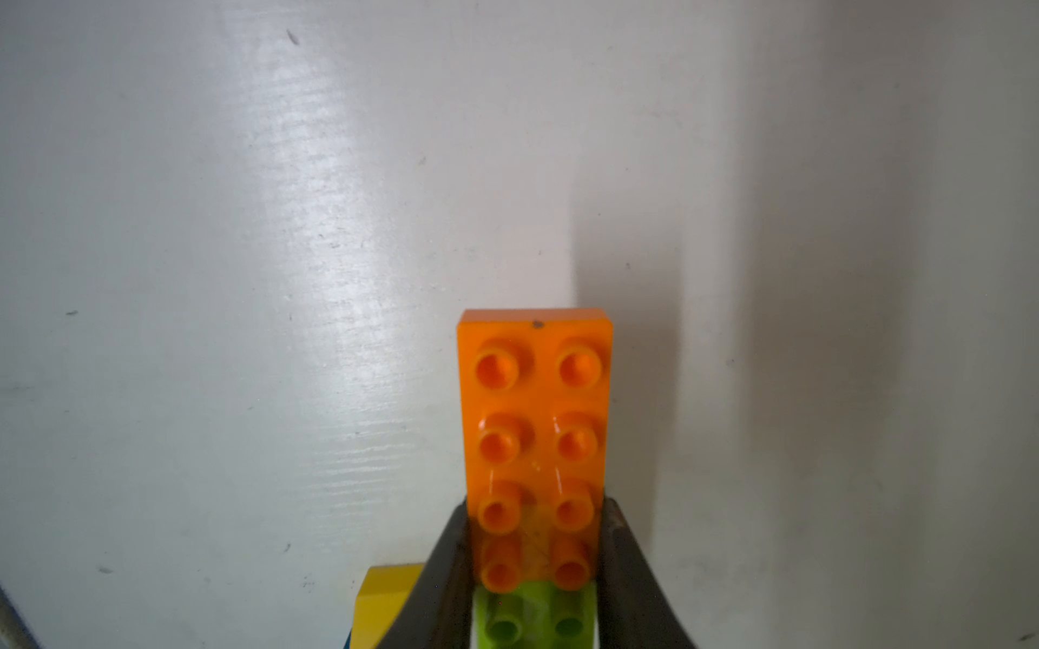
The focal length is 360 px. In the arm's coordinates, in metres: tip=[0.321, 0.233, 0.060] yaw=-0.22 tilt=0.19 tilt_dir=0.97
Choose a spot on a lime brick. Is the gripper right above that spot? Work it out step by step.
Lime brick: at (533, 617)
Going straight down, the gripper lands at: (527, 527)
Offset right in the picture ≈ 0.001 m
Offset up in the picture ≈ -0.018 m
Picture right, in the arm's axes = (cos(yaw), sin(yaw)) = (cos(-0.22), sin(-0.22)) = (0.976, -0.218)
Picture up, in the arm's axes = (-sin(yaw), cos(yaw)) = (0.218, 0.976)
Move = offset right × picture right + offset up × picture up = 0.001 × (0.976, -0.218) + (-0.018) × (0.218, 0.976) = (-0.003, -0.018) m
New position = tip + move = (0.321, 0.233) + (-0.003, -0.018) = (0.318, 0.215) m
Distance to move = √((-0.003)² + (-0.018)²) = 0.018 m
Lined up (within 0.02 m)? 0.018 < 0.02, so yes
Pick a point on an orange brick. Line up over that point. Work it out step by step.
Orange brick: at (533, 392)
Going straight down, the gripper lands at: (527, 527)
Offset right in the picture ≈ 0.000 m
Offset up in the picture ≈ 0.039 m
Picture right, in the arm's axes = (cos(yaw), sin(yaw)) = (cos(-0.22), sin(-0.22)) = (0.976, -0.218)
Picture up, in the arm's axes = (-sin(yaw), cos(yaw)) = (0.218, 0.976)
Move = offset right × picture right + offset up × picture up = 0.000 × (0.976, -0.218) + 0.039 × (0.218, 0.976) = (0.009, 0.038) m
New position = tip + move = (0.321, 0.233) + (0.009, 0.038) = (0.330, 0.271) m
Distance to move = √(0.009² + 0.038²) = 0.039 m
Lined up before moving (within 0.02 m)? 0.039 ≥ 0.02, so no
